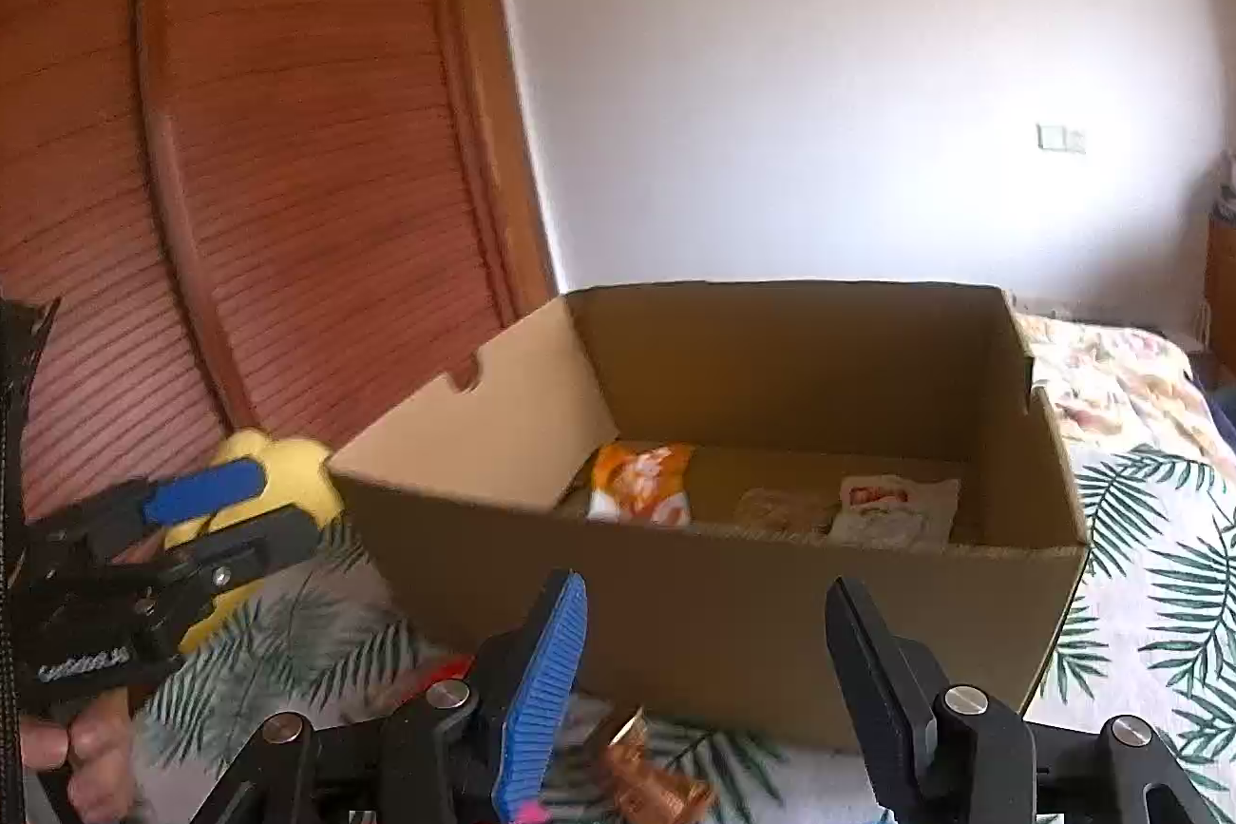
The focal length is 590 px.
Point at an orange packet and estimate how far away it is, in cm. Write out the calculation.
Pixel: (639, 483)
Endpoints: (588, 482), (686, 485)
Size in the image = sqrt((686 - 588)^2 + (485 - 482)^2) = 98 px
Real size ≈ 6.8 cm
Depth = focal length * real size / size in the image = 590 * 6.8 / 98 = 40.9 cm
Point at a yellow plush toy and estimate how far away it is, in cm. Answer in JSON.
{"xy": [299, 479], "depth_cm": 62.5}
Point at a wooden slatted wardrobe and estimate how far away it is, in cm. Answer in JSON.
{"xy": [292, 183], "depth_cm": 73.0}
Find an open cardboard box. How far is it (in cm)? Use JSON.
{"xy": [434, 563], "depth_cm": 23.1}
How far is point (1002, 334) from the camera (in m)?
0.286
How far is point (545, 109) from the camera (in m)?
1.981
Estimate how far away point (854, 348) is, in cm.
36.4
